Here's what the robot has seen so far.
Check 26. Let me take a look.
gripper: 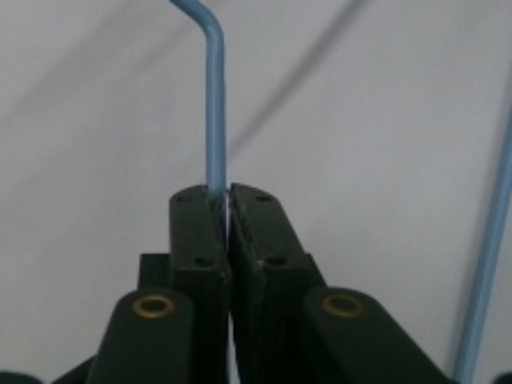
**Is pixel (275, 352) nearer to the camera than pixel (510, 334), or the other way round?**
Pixel (275, 352)

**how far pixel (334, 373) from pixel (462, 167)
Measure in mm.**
Approx. 117 mm

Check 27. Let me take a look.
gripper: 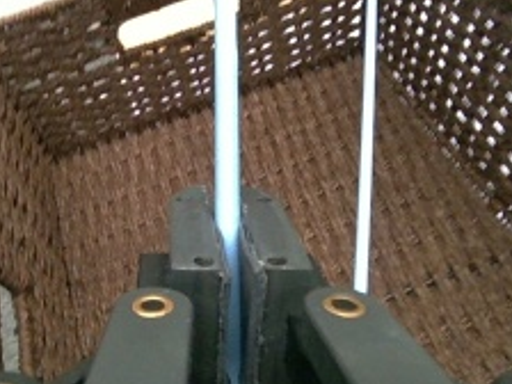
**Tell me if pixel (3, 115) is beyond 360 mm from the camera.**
No

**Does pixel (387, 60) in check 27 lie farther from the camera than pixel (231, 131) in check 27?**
Yes

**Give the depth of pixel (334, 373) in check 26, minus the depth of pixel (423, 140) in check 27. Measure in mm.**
-276 mm

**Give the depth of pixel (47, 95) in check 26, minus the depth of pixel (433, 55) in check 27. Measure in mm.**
-138 mm

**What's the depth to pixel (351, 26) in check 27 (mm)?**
Approx. 370 mm

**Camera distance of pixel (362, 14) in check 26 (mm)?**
Approx. 183 mm

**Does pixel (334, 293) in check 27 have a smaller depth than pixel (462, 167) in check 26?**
Yes

